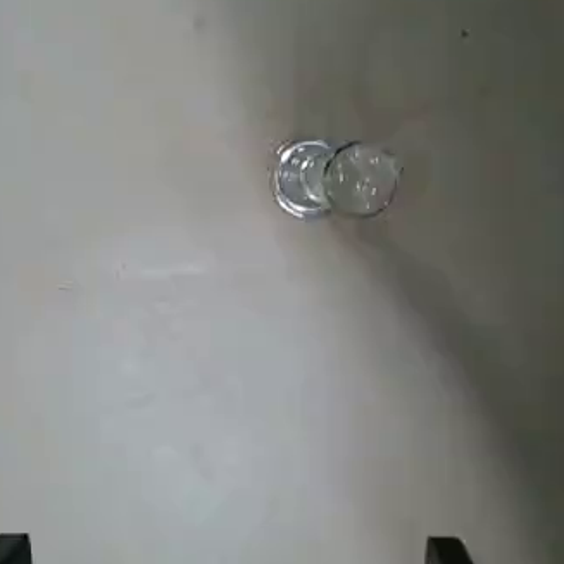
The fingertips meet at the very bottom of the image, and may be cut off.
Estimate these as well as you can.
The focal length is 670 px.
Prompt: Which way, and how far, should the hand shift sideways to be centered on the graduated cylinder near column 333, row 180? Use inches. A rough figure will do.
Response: 2 right

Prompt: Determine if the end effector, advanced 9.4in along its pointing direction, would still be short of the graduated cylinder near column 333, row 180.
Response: Yes

